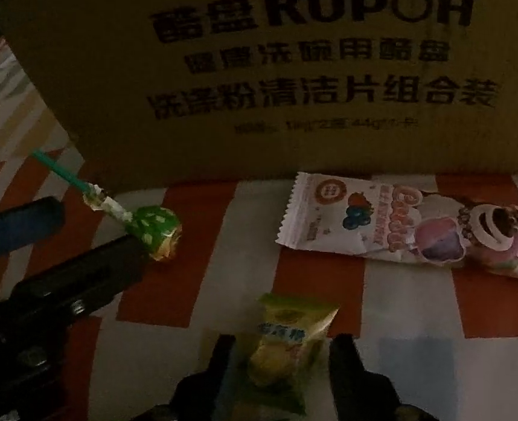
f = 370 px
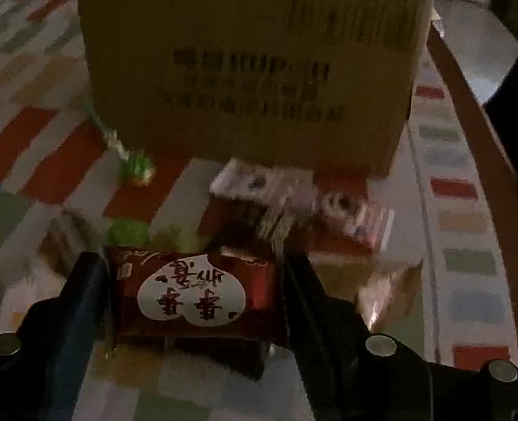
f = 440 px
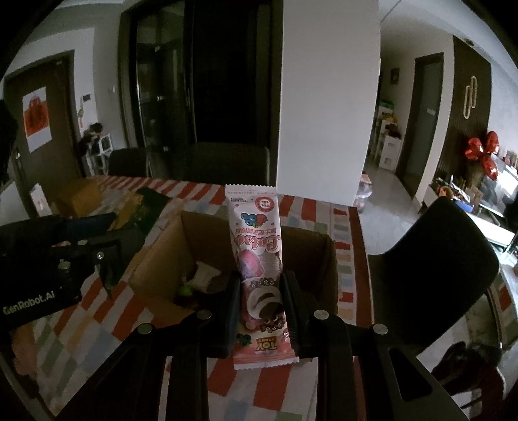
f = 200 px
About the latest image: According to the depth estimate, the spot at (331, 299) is 19 cm from the camera.
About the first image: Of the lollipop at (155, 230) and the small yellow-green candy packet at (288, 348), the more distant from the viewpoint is the lollipop.
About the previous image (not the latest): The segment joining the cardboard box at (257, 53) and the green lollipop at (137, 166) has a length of 11 cm.
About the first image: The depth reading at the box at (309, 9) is 10 cm.
